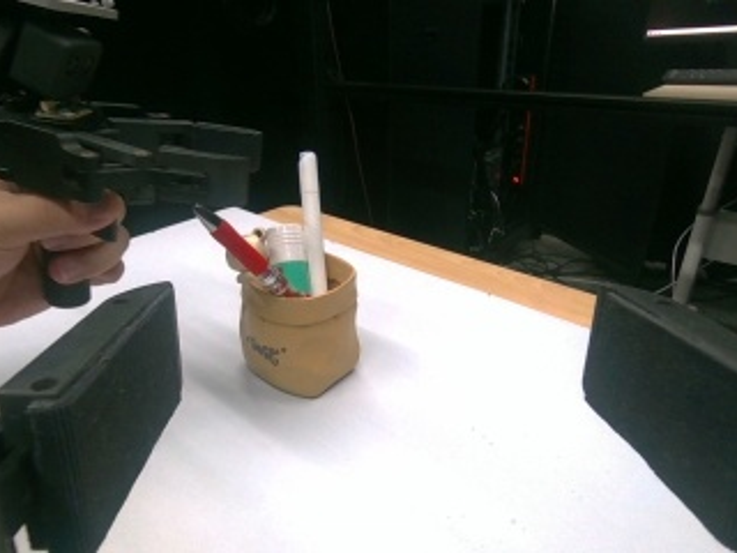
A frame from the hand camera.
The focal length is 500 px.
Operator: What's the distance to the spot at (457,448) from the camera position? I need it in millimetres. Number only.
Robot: 295
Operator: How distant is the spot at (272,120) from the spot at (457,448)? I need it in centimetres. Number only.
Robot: 136.1
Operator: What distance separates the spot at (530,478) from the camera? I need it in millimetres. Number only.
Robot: 277
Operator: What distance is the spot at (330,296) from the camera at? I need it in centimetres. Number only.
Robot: 30.6
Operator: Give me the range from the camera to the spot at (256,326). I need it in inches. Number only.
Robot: 12.7
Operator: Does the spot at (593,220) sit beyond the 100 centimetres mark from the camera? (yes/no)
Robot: yes
